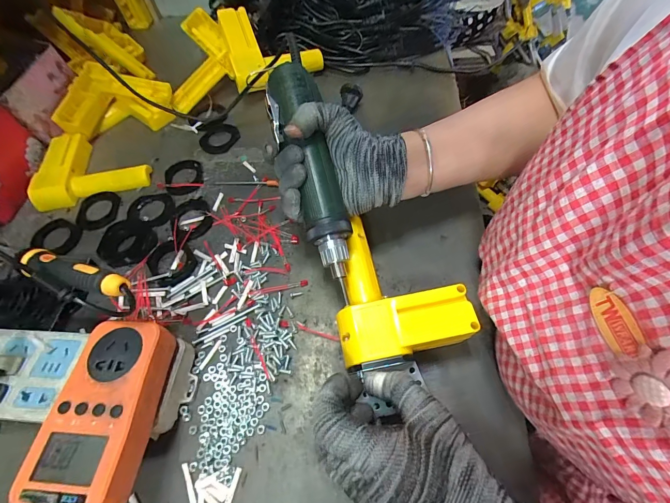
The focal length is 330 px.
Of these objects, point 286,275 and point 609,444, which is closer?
point 609,444

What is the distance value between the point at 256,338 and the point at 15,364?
0.212m

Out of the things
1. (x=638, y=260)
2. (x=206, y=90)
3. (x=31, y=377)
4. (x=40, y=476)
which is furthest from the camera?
(x=206, y=90)

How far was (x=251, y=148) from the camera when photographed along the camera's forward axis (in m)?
0.468

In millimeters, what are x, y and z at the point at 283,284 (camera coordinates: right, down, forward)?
(-56, 36, 359)

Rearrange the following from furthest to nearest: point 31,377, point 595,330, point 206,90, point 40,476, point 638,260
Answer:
point 206,90 → point 31,377 → point 40,476 → point 595,330 → point 638,260

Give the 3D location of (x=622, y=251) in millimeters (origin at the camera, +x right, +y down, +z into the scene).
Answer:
(142, 0, 164)

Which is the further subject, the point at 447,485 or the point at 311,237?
the point at 311,237

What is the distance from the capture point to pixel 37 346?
12.14 inches

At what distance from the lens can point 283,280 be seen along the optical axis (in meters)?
0.362

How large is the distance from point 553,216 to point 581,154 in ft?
0.127

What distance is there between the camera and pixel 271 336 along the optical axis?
1.075ft

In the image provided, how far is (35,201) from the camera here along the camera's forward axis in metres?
0.432

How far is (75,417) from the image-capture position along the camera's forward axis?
0.775 feet

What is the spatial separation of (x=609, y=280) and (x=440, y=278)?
170 millimetres

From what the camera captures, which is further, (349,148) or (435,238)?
(435,238)

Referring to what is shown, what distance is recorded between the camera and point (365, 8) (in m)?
0.576

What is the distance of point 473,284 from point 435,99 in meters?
0.343

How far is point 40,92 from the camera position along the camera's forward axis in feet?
1.549

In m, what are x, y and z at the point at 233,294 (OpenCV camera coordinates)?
(-0.108, 0.046, 0.354)

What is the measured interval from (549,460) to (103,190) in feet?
2.004

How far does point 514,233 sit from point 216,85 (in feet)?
1.620

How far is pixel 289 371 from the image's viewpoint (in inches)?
12.29
